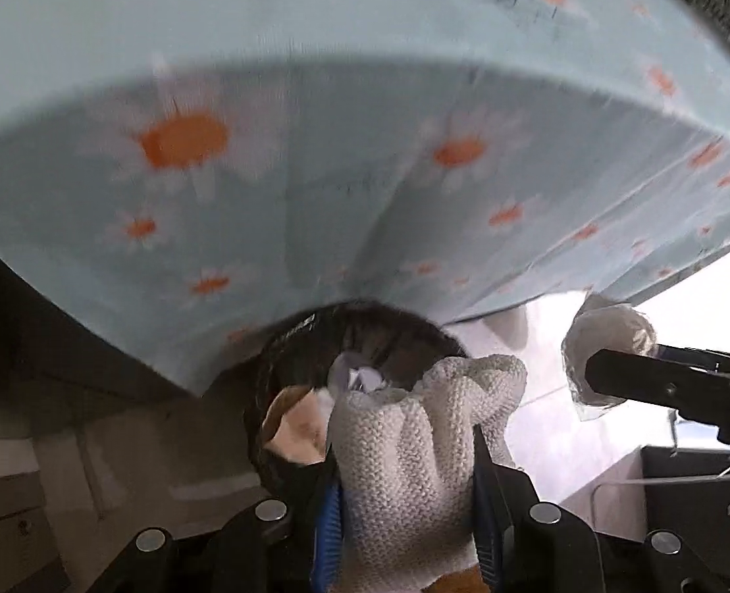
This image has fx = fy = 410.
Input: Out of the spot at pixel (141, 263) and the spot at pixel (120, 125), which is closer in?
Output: That's the spot at pixel (120, 125).
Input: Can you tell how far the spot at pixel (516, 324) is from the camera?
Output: About 42.7 inches from the camera.
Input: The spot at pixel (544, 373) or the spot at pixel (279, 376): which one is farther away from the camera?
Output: My answer is the spot at pixel (544, 373).
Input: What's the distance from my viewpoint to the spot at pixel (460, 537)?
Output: I'd estimate 3.6 inches.
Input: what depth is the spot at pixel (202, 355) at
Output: It's 14.4 inches away.
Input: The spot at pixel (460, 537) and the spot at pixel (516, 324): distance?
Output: My estimate is 42.2 inches.
